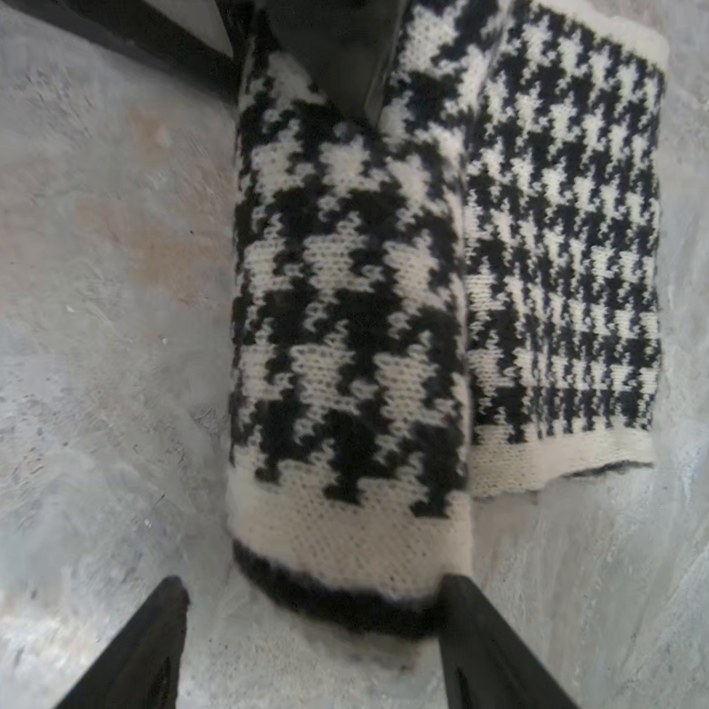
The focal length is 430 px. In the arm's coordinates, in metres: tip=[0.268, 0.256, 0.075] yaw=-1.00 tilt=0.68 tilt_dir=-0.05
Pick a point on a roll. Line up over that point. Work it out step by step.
Roll: at (346, 314)
Where the gripper would land: (317, 590)
Offset right in the image ≈ 0.006 m
Offset up in the image ≈ 0.058 m
Image right, in the arm's axes = (cos(yaw), sin(yaw)) = (cos(-1.00), sin(-1.00)) = (0.540, -0.841)
Image up, in the arm's axes = (-sin(yaw), cos(yaw)) = (0.841, 0.540)
Move = offset right × image right + offset up × image up = 0.006 × (0.540, -0.841) + 0.058 × (0.841, 0.540) = (0.052, 0.026) m
Target = tip + move = (0.268, 0.256) + (0.052, 0.026) = (0.320, 0.282) m
Length of the move = √(0.052² + 0.026²) = 0.058 m
Lined up to begin with (within 0.02 m)? 0.058 ≥ 0.02, so no
